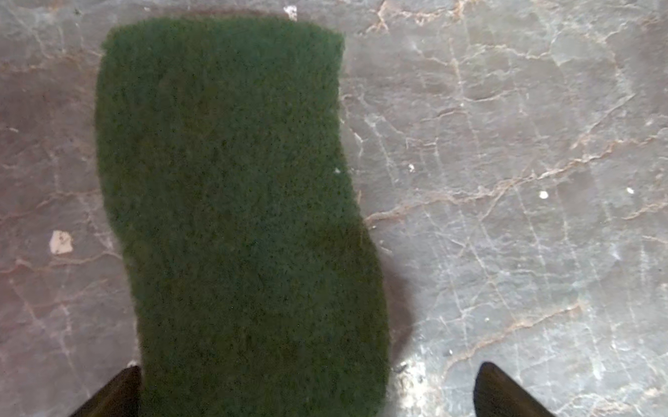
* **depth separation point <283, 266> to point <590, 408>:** 2 in
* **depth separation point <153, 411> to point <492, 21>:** 2 in
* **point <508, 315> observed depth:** 5 in
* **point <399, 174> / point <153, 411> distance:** 4 in
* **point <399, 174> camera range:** 5 in
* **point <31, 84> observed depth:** 4 in
